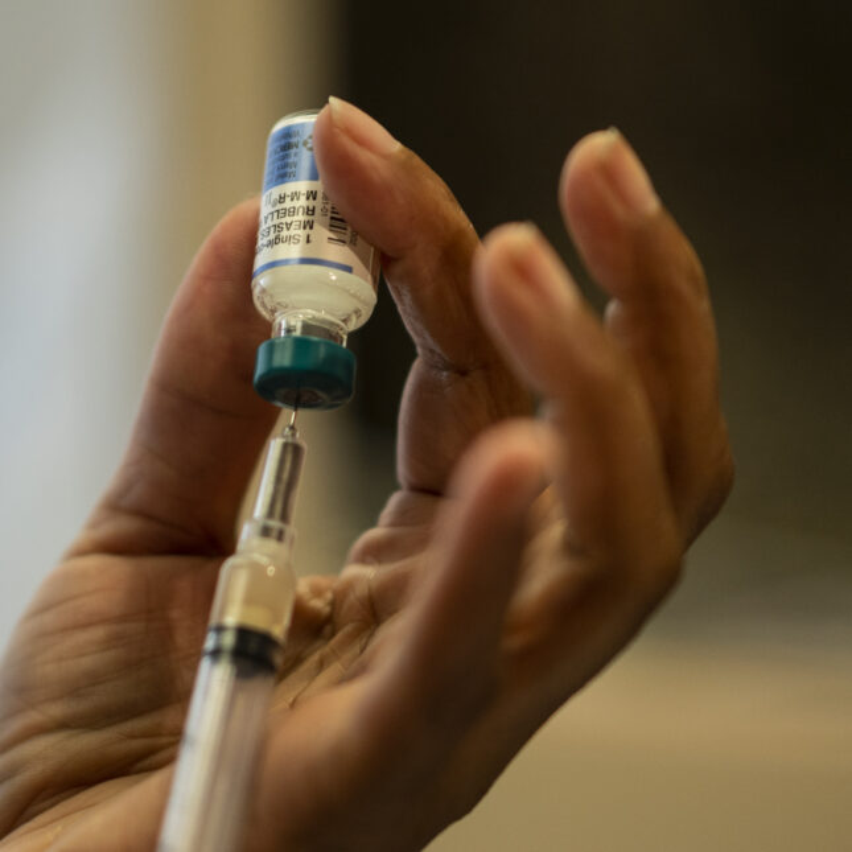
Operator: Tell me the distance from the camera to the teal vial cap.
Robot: 17.1 centimeters
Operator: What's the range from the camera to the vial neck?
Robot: 18.0 centimeters
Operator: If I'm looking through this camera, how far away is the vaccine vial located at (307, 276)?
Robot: 17.8 centimeters
